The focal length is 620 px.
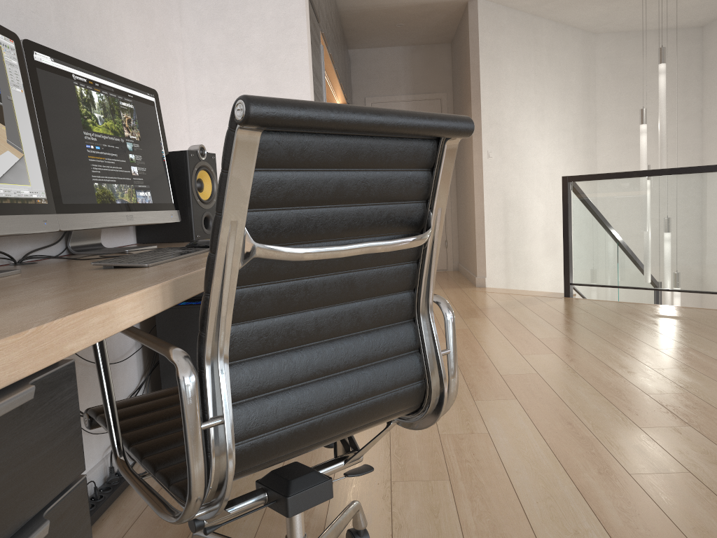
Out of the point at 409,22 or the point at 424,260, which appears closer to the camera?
the point at 424,260

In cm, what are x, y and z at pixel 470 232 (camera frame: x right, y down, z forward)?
(116, -38, 643)

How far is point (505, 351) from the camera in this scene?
3.46m

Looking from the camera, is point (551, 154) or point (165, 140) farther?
point (551, 154)

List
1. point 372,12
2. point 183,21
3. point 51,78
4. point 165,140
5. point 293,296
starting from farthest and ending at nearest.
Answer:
point 372,12 → point 183,21 → point 165,140 → point 51,78 → point 293,296

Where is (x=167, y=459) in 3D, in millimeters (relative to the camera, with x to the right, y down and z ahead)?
(-319, 317, 1037)

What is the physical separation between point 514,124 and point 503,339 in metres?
3.16

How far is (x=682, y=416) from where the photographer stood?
2.33 metres

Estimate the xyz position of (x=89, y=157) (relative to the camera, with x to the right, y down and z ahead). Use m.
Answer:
(-0.73, -0.30, 1.68)

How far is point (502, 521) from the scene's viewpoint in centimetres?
164

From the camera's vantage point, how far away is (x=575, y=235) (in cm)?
508

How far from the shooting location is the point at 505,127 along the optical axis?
20.1 feet

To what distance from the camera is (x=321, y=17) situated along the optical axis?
149 inches

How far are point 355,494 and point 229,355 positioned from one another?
1.08 m

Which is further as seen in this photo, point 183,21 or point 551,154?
point 551,154

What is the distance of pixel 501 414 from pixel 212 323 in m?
1.83

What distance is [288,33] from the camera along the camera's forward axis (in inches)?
116

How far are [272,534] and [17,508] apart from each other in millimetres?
1198

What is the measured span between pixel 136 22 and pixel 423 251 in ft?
6.08

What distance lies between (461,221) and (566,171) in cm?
128

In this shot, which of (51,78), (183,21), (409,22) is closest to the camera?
(51,78)

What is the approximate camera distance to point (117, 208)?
5.86 ft

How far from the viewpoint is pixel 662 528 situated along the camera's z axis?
5.13ft
